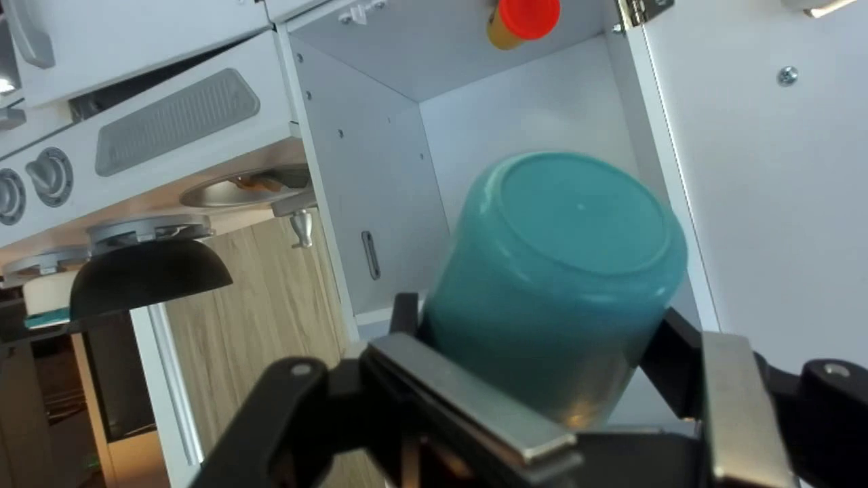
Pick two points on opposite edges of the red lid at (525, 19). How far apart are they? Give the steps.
Real size ≈ 4.7 cm
Edges: (502, 19), (557, 19)
Apparent size = 557 − 502 = 55 px
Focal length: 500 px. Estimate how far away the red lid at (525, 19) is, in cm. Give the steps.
Distance from the camera = focal length × real size / apparent size = 500 × 4.7 / 55 = 42.7 cm
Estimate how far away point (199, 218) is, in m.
0.603
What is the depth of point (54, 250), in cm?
59.4
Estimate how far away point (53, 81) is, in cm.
43.6
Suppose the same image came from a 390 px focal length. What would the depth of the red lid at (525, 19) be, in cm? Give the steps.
Distance from the camera = focal length × real size / apparent size = 390 × 4.7 / 55 = 33.3 cm
